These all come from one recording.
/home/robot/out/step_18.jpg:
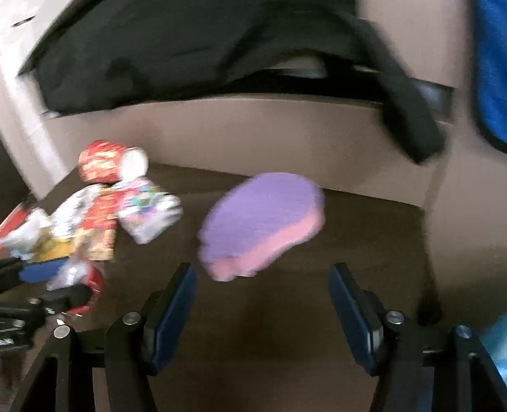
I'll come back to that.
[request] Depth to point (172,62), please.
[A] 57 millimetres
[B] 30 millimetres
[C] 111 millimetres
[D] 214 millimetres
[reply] D
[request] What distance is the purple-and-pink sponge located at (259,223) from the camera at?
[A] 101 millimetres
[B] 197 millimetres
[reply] B
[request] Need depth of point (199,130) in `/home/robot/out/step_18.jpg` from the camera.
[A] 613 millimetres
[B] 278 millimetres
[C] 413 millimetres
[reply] B
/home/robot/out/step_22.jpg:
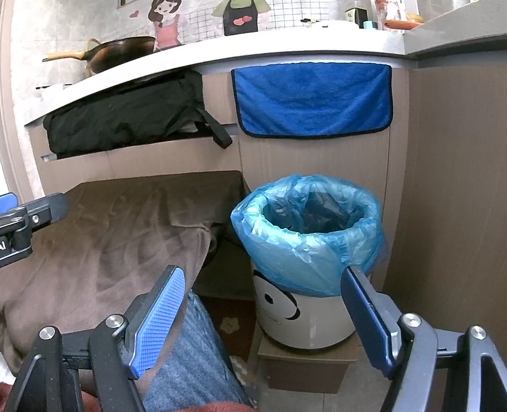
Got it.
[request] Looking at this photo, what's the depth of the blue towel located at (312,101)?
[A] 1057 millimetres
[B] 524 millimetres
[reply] B
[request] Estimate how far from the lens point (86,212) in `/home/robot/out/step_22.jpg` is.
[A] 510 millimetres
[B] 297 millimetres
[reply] A
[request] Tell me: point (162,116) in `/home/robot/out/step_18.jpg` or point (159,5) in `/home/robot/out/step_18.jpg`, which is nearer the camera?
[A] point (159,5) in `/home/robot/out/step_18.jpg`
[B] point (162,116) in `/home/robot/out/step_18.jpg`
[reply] A
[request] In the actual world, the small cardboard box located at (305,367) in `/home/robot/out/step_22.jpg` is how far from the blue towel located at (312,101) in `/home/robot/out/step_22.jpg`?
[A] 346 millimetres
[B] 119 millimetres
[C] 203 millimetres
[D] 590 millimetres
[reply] D
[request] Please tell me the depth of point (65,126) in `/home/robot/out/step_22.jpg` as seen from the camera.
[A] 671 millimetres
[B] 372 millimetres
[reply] A
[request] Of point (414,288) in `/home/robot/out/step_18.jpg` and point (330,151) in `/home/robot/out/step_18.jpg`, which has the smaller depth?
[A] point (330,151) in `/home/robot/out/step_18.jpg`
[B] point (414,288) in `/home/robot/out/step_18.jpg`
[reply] B
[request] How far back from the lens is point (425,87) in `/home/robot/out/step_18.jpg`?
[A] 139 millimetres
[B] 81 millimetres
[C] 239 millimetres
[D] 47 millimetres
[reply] A
